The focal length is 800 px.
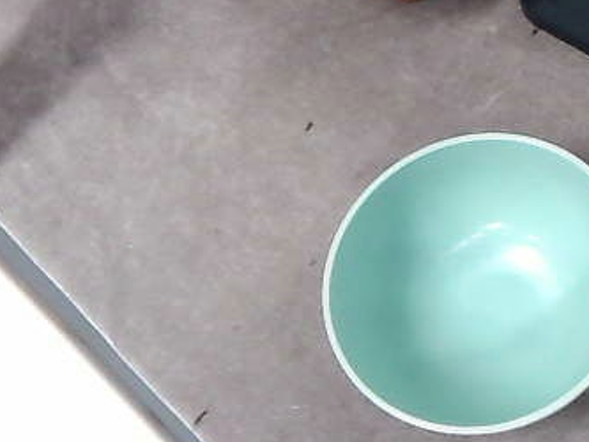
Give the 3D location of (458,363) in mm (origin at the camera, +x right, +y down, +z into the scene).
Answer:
(70, 61, 334)

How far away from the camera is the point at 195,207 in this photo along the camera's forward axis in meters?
0.43

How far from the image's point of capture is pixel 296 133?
1.391ft

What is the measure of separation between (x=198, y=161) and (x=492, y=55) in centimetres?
16.4

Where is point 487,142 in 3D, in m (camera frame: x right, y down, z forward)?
(0.075, -0.031, 0.310)

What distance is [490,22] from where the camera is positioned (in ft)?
1.32

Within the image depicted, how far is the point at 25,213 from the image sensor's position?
48.0cm

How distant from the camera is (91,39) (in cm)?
51.7

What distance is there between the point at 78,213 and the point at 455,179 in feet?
0.75

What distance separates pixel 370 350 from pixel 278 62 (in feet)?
0.63

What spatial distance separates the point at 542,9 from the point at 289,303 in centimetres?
18.8

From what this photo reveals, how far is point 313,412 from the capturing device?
1.171 ft

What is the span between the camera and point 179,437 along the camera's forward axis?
15.07 inches

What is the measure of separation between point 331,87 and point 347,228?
132 mm

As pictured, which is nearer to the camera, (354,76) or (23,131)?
(354,76)

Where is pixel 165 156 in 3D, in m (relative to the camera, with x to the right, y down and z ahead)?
(-0.071, -0.035, 0.454)

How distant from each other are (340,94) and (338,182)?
0.168ft

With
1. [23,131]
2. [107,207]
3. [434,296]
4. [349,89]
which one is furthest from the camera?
[23,131]

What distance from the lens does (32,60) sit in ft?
1.74

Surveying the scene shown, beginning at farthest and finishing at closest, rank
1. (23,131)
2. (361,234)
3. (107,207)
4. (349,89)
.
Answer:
1. (23,131)
2. (107,207)
3. (349,89)
4. (361,234)

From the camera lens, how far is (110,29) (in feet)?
1.68

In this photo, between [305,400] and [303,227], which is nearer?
[305,400]

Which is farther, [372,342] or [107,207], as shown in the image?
[107,207]
